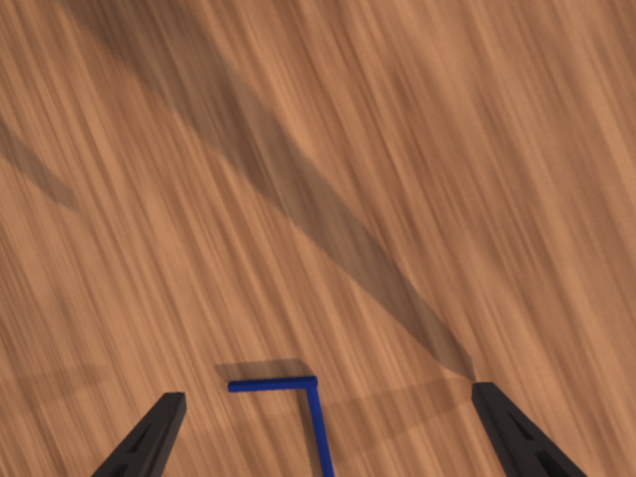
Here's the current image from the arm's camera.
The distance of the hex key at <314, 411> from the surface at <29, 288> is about 4.8in.
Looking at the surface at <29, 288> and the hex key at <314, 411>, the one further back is the surface at <29, 288>.
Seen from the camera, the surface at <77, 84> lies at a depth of 7.1in.
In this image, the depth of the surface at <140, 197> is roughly 7.0in.
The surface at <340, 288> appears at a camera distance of 6.1in.
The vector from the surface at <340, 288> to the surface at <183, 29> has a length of 3.7in.
